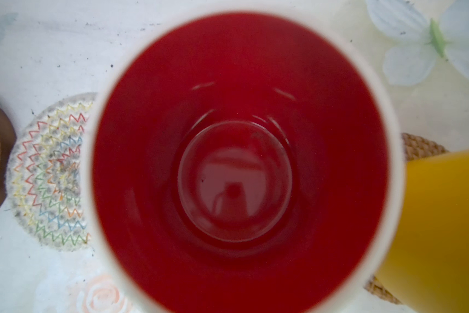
Query: Estimate the gripper-frame move that brings the fingertips to the yellow cup at (437, 270).
[A] 8 cm left, 2 cm up, 2 cm back
[B] 8 cm right, 2 cm down, 2 cm back
[C] 8 cm right, 2 cm up, 2 cm back
[D] 8 cm left, 2 cm down, 2 cm back
Result: C
Query: If we only count the gripper's forward direction, how far is the rattan coaster at (420, 148) from the fingertips?
[A] 6 cm
[B] 2 cm
[C] 3 cm
Result: A
Query: Gripper-frame vertical error to the rattan coaster at (420, 148)?
[A] 4 cm down
[B] 4 cm up
Result: B
Query: How far left or right should I steer the arm to line up with the rattan coaster at (420, 148)?
[A] 14 cm right
[B] 14 cm left
Result: A
